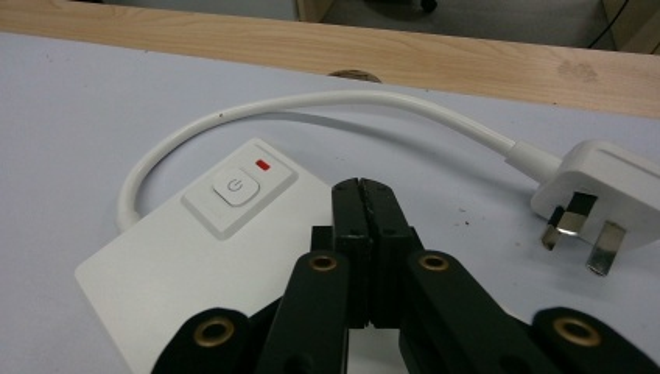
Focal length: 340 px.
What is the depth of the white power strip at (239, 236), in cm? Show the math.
Physical size: about 8.4 cm
Opposite edges: (109, 331), (318, 179)
Apparent size = sqrt((318 - 109)^2 + (331 - 179)^2) = 258 px
Depth = focal length * physical size / apparent size = 340 * 8.4 / 258 = 11.1 cm
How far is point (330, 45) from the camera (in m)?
0.272
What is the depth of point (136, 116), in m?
0.202
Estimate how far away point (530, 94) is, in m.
0.221
